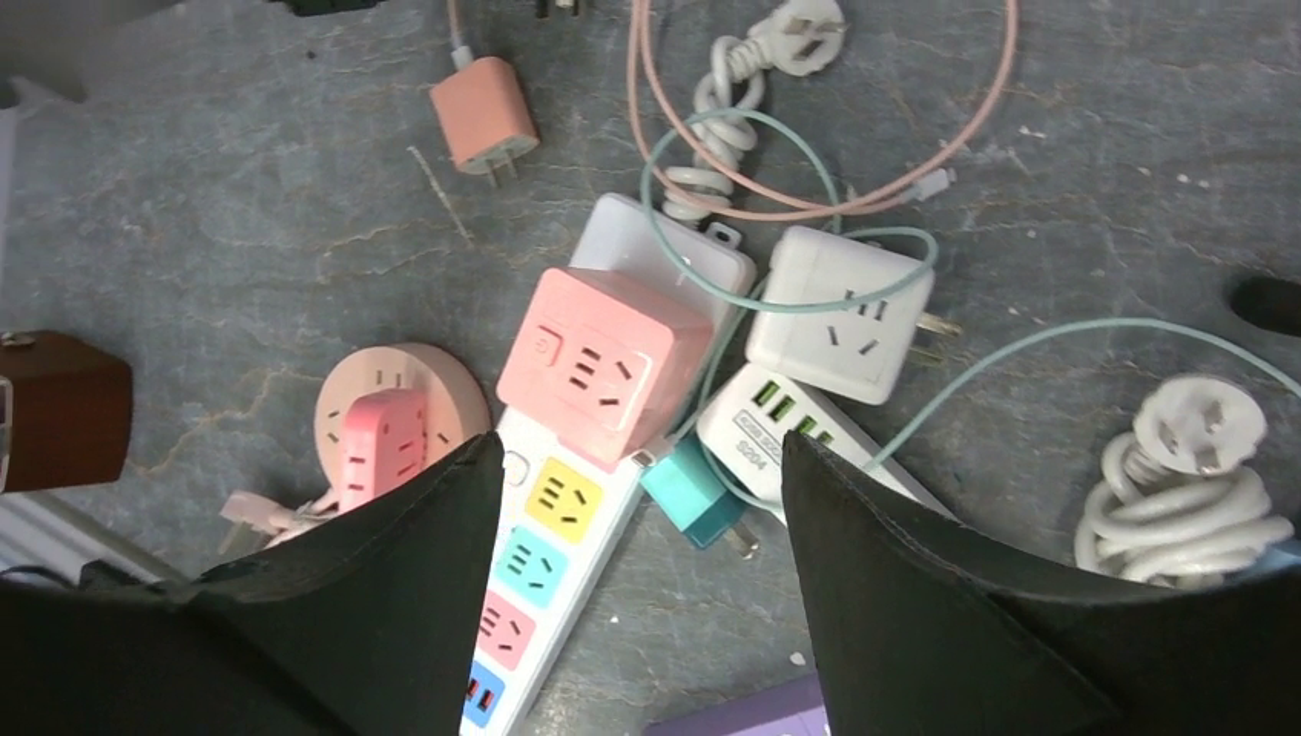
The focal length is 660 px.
the small pink plug physical width ... 5 cm
depth of the white adapter ... 25 cm
distance from camera to the pink cube socket ... 25 cm
